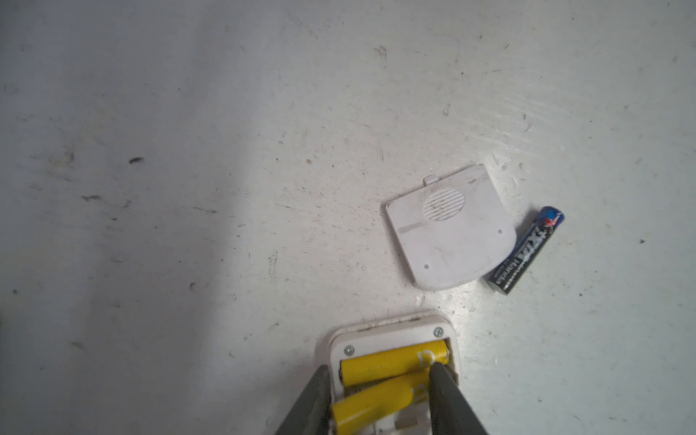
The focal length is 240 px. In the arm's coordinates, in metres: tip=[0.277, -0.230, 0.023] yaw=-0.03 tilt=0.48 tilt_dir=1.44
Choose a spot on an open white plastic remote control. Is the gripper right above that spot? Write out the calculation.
Open white plastic remote control: at (392, 335)
Where the gripper would land: (370, 376)
Error right in the picture ≈ 0.008 m
Error up in the picture ≈ 0.015 m
Picture right, in the arm's axes = (cos(yaw), sin(yaw)) = (cos(-0.03), sin(-0.03)) = (1.000, -0.030)
Picture up, in the arm's axes = (-sin(yaw), cos(yaw)) = (0.030, 1.000)
Move = error right × picture right + error up × picture up = 0.008 × (1.000, -0.030) + 0.015 × (0.030, 1.000) = (0.008, 0.015) m
New position = tip + move = (0.277, -0.230) + (0.008, 0.015) = (0.285, -0.215) m
Length of the move = √(0.008² + 0.015²) = 0.017 m
Lined up (within 0.02 m)? 0.017 < 0.02, so yes
